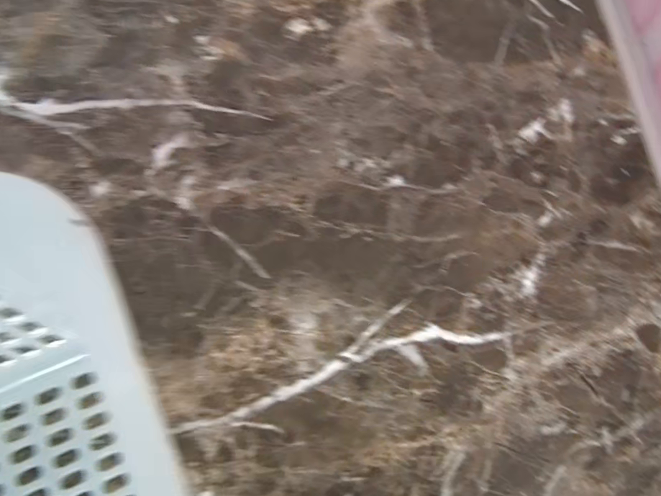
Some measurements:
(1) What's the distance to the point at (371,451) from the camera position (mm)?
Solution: 243 mm or so.
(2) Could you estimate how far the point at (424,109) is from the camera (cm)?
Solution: Approximately 29.7 cm.
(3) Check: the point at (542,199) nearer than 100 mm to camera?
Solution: no
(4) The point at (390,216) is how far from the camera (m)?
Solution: Roughly 0.278 m.
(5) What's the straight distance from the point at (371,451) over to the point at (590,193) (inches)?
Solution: I get 7.7 in.
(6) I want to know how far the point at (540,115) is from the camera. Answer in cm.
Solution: Roughly 29.8 cm.
